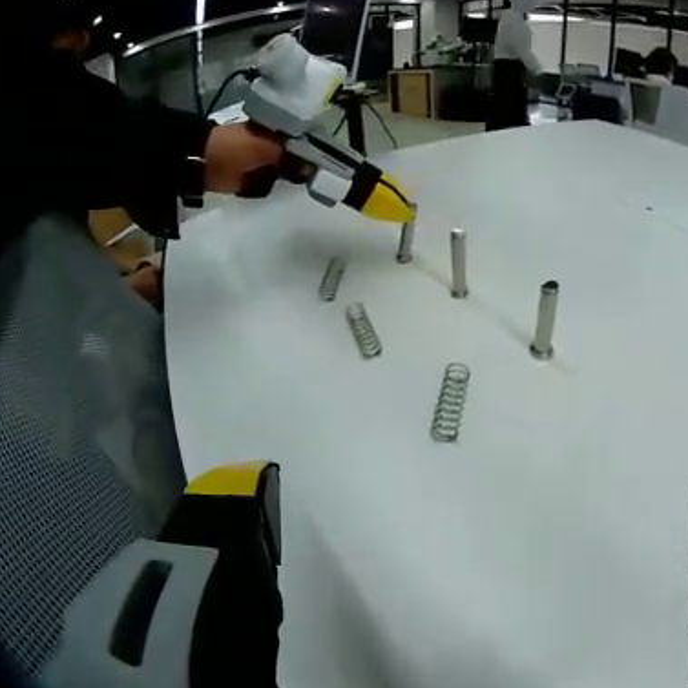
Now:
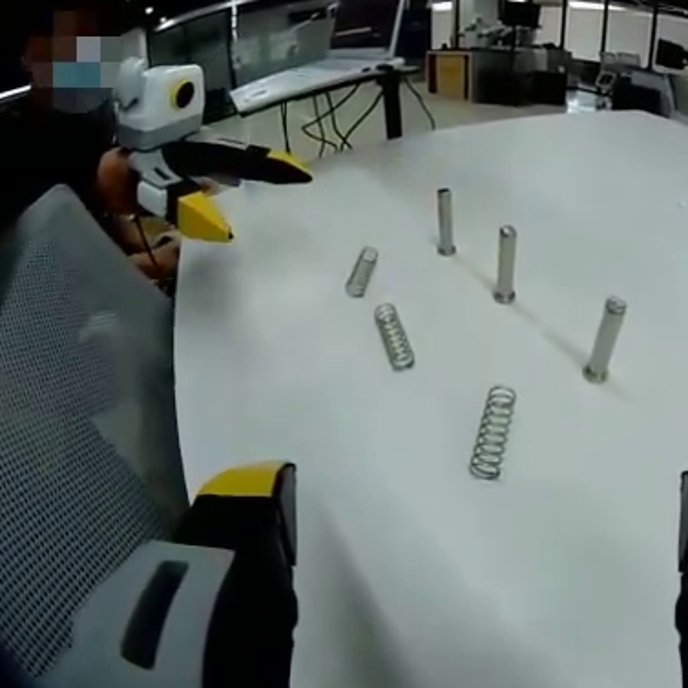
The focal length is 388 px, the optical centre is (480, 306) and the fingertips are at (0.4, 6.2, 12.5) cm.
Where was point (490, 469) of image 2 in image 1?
[448, 432]
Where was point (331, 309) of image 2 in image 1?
[305, 312]
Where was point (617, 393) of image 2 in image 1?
[564, 369]
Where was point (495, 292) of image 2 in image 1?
[452, 290]
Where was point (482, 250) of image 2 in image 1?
[440, 255]
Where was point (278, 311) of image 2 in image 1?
[258, 316]
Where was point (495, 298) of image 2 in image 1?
[452, 295]
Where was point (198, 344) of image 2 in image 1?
[188, 349]
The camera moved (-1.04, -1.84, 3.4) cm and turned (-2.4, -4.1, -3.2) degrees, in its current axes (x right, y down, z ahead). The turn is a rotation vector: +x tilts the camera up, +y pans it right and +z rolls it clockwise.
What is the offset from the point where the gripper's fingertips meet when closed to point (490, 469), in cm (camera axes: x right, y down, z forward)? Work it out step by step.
Match in image 1: (448, 432)
Lens distortion: too large to triangulate
Depth by eye ≈ 18.6 cm
Right of the camera ≈ 0.5 cm
Down from the camera ≈ 8.4 cm
From the fingertips = (right, down, depth) - fingertips = (0.5, 8.4, 18.6) - (0.4, 6.2, 12.5) = (0.1, 2.2, 6.1) cm
Between the fingers? no
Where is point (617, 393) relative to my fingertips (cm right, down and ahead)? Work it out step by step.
Match in image 1: (564, 369)
Lens distortion: too large to triangulate
Depth by eye ≈ 22.3 cm
Right of the camera ≈ 8.4 cm
Down from the camera ≈ 5.3 cm
From the fingertips = (right, down, depth) - fingertips = (8.4, 5.3, 22.3) - (0.4, 6.2, 12.5) = (8.0, -0.9, 9.8) cm
Between the fingers? no
